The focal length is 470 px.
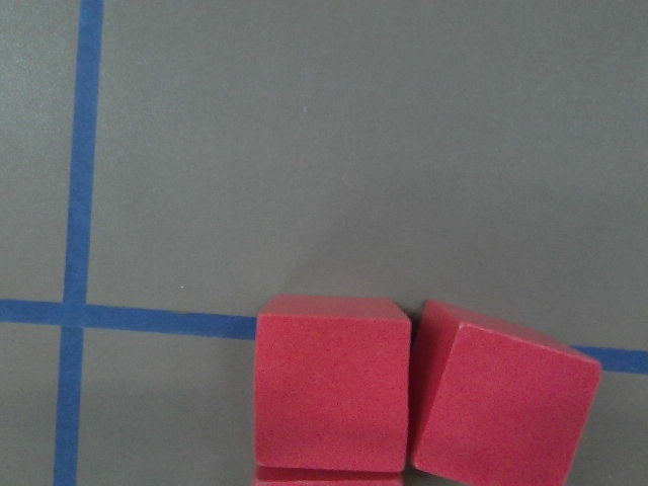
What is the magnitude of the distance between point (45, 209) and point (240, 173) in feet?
0.281

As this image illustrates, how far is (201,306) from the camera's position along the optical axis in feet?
0.667

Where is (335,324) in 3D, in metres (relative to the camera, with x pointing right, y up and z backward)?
(0.004, -0.028, -0.164)

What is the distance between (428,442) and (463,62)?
16.0 centimetres

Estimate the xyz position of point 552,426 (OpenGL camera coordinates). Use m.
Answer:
(0.079, -0.063, -0.162)

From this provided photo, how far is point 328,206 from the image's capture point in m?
0.203

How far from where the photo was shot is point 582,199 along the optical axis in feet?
0.690

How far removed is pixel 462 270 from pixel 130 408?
15.7 cm

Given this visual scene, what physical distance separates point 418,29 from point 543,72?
0.060 metres

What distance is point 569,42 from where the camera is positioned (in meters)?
0.213

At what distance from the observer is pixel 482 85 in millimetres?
210

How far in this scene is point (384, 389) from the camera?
162 mm

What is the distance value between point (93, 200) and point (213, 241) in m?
0.054

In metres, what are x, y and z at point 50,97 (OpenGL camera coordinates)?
(-0.119, 0.064, -0.203)

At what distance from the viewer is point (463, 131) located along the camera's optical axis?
0.209 meters

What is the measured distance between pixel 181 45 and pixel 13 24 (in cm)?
7.6

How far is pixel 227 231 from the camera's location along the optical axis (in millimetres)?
202

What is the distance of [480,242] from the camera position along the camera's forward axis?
0.683ft
